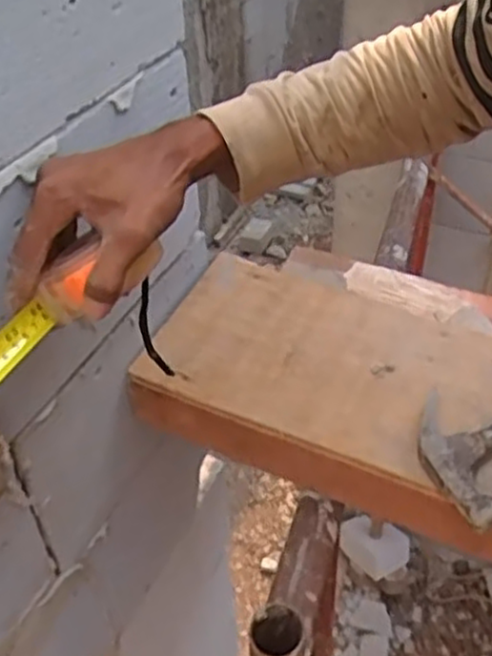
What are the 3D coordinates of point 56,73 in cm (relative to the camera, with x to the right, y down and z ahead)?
(-12.6, -17.0, 46.4)

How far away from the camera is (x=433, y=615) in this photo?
237.5 centimetres

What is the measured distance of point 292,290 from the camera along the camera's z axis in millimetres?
730

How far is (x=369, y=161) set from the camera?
50.6 cm

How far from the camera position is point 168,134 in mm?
458

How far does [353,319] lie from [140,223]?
0.32 meters

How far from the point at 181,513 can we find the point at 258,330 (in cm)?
34.5

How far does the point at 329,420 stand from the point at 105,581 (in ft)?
1.05

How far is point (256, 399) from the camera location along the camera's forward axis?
0.63 metres

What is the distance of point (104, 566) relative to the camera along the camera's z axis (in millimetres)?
754

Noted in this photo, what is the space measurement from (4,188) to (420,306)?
0.51 metres

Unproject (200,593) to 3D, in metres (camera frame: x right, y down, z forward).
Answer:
(-0.064, 0.388, 1.103)

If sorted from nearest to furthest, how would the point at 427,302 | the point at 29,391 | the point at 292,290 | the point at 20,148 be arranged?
1. the point at 20,148
2. the point at 29,391
3. the point at 292,290
4. the point at 427,302

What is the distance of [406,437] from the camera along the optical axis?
1.962 feet

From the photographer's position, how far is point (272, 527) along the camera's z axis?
2723 millimetres

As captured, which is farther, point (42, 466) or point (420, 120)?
point (42, 466)

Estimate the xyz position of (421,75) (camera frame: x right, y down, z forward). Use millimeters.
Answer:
(122, -175, 469)

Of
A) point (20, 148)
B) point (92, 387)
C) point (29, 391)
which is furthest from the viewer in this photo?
point (92, 387)

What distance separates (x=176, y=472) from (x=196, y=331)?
0.26 meters

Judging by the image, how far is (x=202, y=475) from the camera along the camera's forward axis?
3.205 feet

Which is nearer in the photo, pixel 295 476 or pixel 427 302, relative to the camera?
pixel 295 476

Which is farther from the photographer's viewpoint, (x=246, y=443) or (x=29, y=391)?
(x=246, y=443)

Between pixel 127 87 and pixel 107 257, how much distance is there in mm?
186
